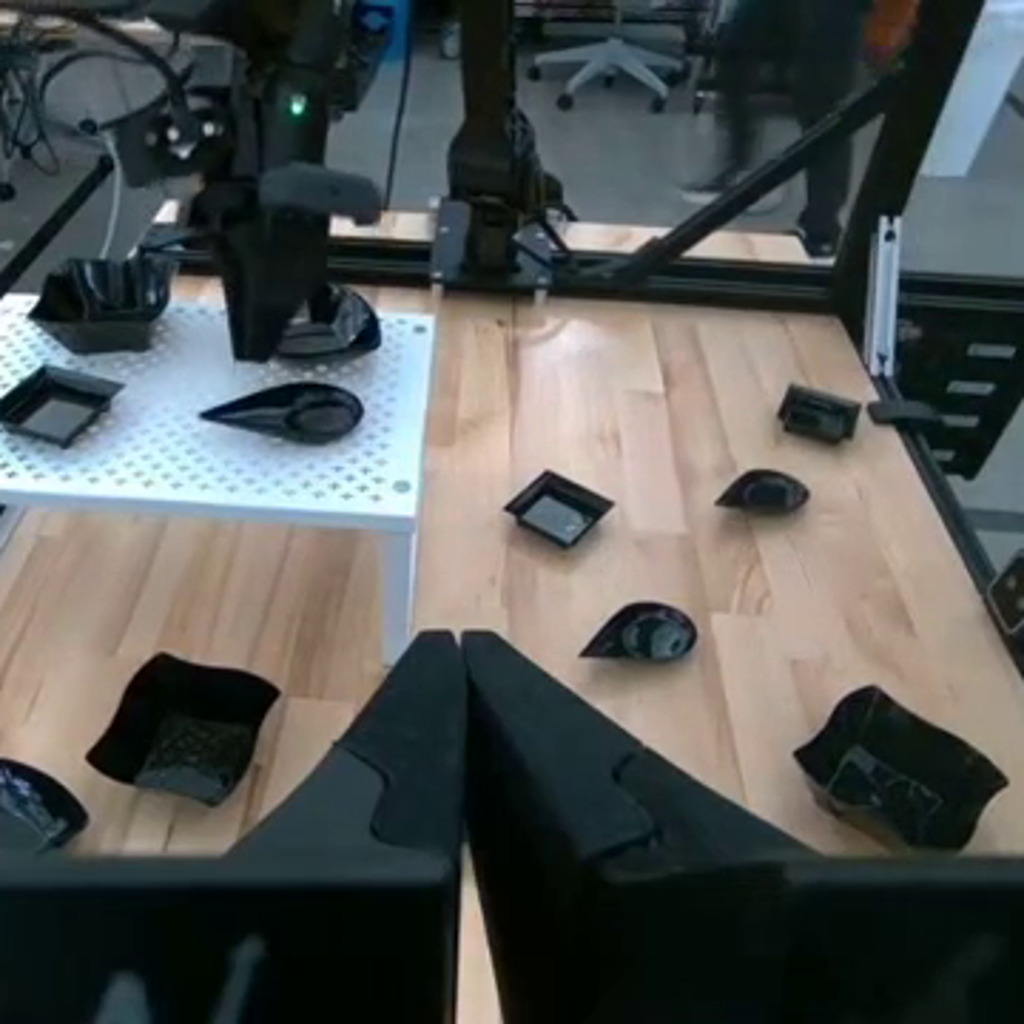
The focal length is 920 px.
nearer to lens (the glossy black dish at <180, 738> / the small black plate at <558, 510>):
the glossy black dish
the glossy black dish at <180, 738> breadth:
8.4 centimetres
point-to-point distance the glossy black polygonal mini plate at <900, 777>–the small black plate at <558, 510>:
28.9 centimetres
the glossy black polygonal mini plate at <900, 777> range from camera:
50.6 centimetres
